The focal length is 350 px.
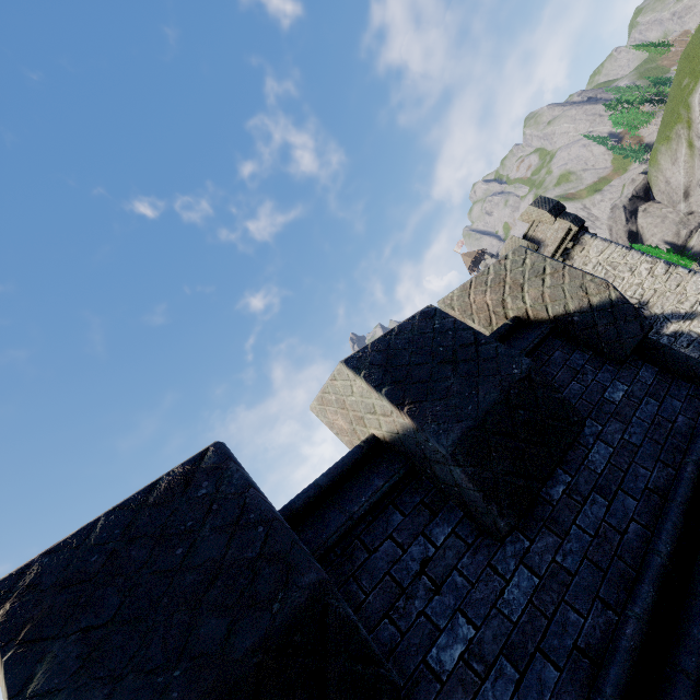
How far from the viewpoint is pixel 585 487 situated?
9.54ft

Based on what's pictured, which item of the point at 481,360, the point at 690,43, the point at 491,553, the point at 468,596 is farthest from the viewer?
the point at 690,43

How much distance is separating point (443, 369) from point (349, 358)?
2.74 ft

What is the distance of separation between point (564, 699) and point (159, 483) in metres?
2.72

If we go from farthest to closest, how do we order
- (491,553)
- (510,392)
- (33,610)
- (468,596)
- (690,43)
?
(690,43), (510,392), (491,553), (468,596), (33,610)

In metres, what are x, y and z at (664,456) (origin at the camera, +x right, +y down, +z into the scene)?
(2.83, 0.96, 3.14)

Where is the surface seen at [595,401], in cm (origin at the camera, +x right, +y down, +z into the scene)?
(250, 53, 356)

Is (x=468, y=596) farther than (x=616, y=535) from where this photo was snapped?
No

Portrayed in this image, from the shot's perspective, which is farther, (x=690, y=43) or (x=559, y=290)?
(x=690, y=43)

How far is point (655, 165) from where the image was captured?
65.9 m

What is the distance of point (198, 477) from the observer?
230 cm

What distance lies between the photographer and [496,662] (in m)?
2.10

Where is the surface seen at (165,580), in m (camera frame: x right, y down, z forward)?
(-0.99, 1.24, 1.88)

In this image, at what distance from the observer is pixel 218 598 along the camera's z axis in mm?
1835

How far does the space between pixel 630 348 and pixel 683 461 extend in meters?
1.30

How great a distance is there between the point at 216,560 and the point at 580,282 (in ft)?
15.4

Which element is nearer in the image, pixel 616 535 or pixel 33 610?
pixel 33 610

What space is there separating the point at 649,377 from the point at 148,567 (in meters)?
4.87

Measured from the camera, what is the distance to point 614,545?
8.52ft

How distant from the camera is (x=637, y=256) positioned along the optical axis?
64.1 feet

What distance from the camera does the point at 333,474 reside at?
2.91 metres

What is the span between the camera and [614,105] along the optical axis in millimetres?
77938

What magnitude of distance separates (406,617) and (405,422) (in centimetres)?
125
